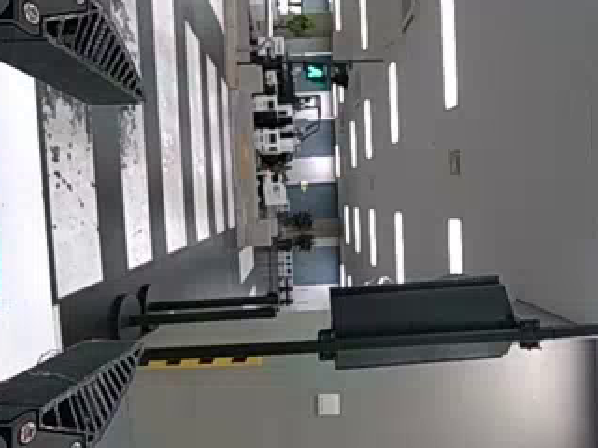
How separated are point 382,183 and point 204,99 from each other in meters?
3.926

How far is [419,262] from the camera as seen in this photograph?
218.18 inches

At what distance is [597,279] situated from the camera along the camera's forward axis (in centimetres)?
226.1

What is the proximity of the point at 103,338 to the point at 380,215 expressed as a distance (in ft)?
20.596

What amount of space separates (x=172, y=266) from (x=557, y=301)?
9.077 ft

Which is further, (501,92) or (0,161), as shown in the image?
(501,92)

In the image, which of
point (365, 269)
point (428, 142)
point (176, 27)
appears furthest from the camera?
point (365, 269)

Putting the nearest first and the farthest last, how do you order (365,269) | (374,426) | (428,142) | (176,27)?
(374,426) < (176,27) < (428,142) < (365,269)

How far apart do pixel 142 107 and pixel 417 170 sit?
371.5cm

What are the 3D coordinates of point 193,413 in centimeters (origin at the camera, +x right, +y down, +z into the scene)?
(-60.3, 108.5, 229.7)

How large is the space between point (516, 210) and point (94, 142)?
2.893 metres

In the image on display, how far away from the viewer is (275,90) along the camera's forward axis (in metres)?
8.745

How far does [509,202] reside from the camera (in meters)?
3.146

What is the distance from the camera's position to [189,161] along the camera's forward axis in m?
3.944

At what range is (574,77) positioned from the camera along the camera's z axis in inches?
92.44

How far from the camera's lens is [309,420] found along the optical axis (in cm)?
229.3

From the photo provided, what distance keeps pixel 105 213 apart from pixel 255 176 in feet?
16.350

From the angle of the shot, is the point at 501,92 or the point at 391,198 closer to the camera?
the point at 501,92

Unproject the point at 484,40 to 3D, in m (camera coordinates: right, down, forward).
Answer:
(1.559, -1.548, 3.379)

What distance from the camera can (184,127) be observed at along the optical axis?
3.806 meters

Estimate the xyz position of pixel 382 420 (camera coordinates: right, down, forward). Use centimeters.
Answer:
(47.0, 111.8, 229.0)

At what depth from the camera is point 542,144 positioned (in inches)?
105.73
